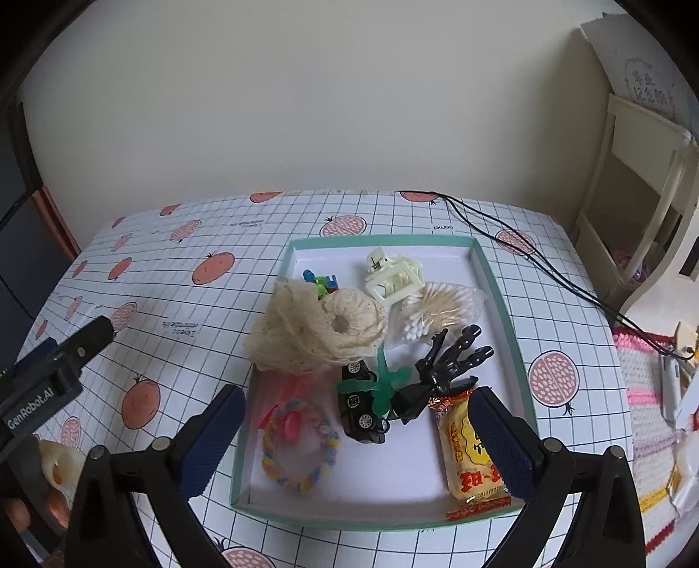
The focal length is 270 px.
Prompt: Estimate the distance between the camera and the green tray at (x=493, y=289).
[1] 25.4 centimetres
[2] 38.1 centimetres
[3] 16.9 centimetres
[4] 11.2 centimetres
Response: 1

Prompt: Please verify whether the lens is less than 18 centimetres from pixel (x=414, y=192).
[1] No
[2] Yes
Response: 1

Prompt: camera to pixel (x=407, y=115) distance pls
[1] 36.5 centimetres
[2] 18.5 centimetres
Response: 1

